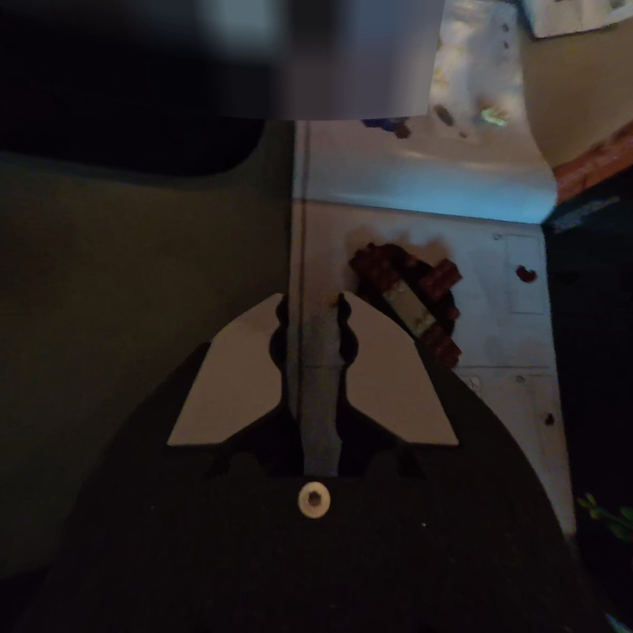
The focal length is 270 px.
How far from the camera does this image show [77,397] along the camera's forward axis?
0.13 meters

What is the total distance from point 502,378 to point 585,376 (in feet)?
0.14

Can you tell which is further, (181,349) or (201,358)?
(181,349)

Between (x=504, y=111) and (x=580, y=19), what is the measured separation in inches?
5.27

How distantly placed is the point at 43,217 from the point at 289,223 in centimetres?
13.0

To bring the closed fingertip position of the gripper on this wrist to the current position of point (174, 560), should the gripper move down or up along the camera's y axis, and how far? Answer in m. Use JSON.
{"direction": "down", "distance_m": 0.049}

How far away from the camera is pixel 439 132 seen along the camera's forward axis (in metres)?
0.18

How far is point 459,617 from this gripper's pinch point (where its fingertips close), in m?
0.12

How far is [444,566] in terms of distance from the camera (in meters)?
0.04

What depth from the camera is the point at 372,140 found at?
0.561ft

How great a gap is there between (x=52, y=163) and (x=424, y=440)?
0.22 meters

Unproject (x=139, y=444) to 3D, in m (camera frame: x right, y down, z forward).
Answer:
(-0.041, 0.030, 0.062)

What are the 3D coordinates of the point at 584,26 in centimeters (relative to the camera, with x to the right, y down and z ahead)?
(22.7, -24.6, 22.5)

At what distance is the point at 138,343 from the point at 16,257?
0.245 feet

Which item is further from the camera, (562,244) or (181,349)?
(562,244)

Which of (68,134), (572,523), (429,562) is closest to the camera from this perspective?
(429,562)

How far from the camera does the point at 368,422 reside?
0.07 meters

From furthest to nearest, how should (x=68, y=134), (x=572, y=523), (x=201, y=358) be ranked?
(x=572, y=523) > (x=68, y=134) > (x=201, y=358)

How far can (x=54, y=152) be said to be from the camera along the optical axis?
0.464 feet

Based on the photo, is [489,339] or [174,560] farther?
[489,339]

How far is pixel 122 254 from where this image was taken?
0.14 metres

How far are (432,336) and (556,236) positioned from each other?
0.381ft

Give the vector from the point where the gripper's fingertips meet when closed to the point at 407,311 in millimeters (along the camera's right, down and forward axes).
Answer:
(54, 8, 9)

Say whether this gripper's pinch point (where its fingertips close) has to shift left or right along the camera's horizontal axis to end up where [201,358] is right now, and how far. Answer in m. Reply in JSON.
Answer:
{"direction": "left", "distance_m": 0.036}

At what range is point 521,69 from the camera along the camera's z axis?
0.21m

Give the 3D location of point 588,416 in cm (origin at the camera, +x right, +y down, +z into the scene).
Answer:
(15.8, 5.8, 15.4)

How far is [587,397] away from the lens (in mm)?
155
